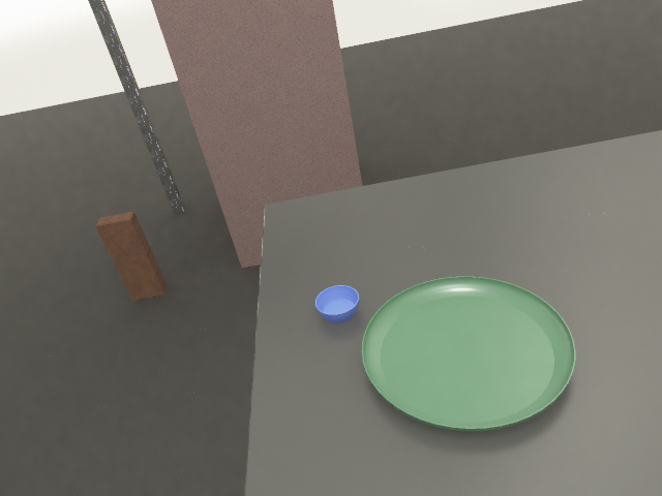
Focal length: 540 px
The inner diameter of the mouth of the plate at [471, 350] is 229 millimeters.
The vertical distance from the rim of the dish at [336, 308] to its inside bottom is 19 millimeters.
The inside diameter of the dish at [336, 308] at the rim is 55 millimeters.
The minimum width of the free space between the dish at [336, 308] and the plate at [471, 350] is 30 millimeters.
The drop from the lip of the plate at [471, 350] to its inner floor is 17 millimeters.
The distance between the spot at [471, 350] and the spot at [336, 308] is 186 millimeters.
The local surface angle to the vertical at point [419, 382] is 90 degrees.
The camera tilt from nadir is 56 degrees.
